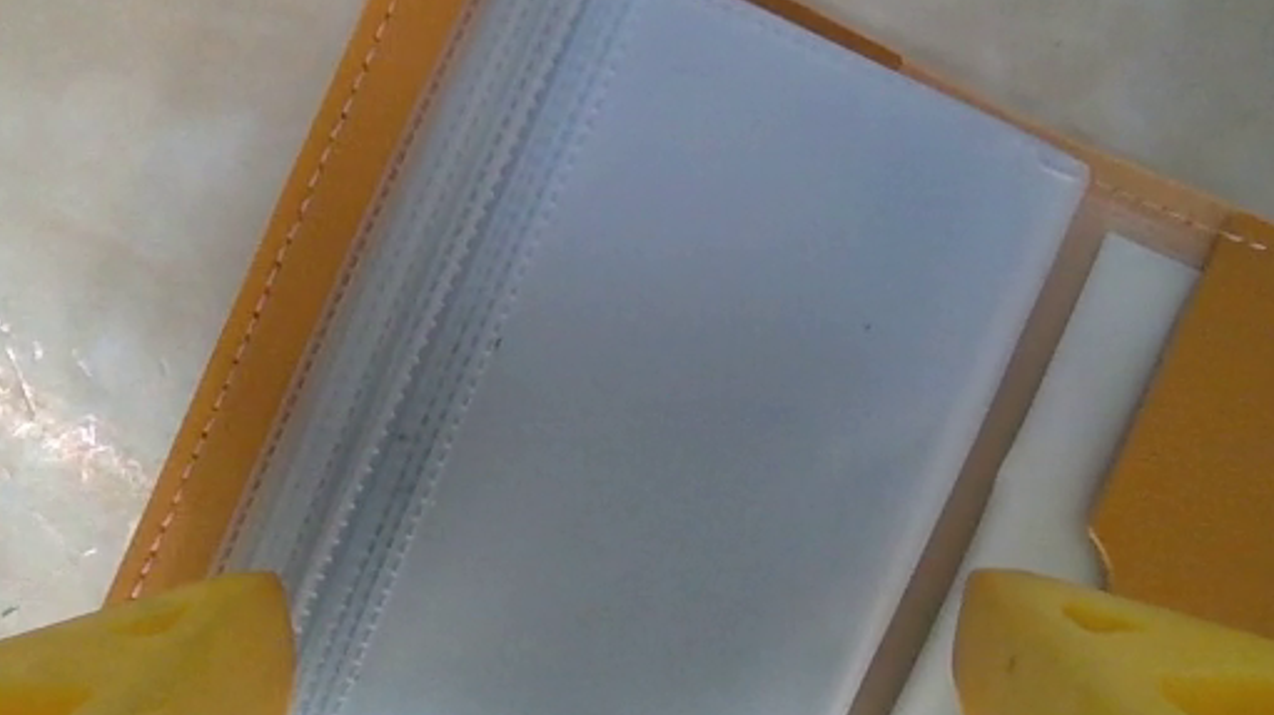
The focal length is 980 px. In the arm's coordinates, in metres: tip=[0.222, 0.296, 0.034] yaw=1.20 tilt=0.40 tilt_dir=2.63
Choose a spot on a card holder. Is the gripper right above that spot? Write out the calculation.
Card holder: at (629, 427)
Where the gripper would land: (617, 555)
Error right in the image ~ 0.001 m
Error up in the image ~ 0.016 m
Image right, in the arm's axes = (cos(yaw), sin(yaw)) = (cos(1.20), sin(1.20)) = (0.362, 0.932)
Image up, in the arm's axes = (-sin(yaw), cos(yaw)) = (-0.932, 0.362)
Move = error right * image right + error up * image up = 0.001 * (0.362, 0.932) + 0.016 * (-0.932, 0.362) = (-0.015, 0.007) m
New position = tip + move = (0.222, 0.296) + (-0.015, 0.007) = (0.207, 0.303) m
Distance to move = sqrt((-0.015)**2 + 0.007**2) = 0.017 m
Lined up (within 0.02 m)? 0.017 < 0.02, so yes
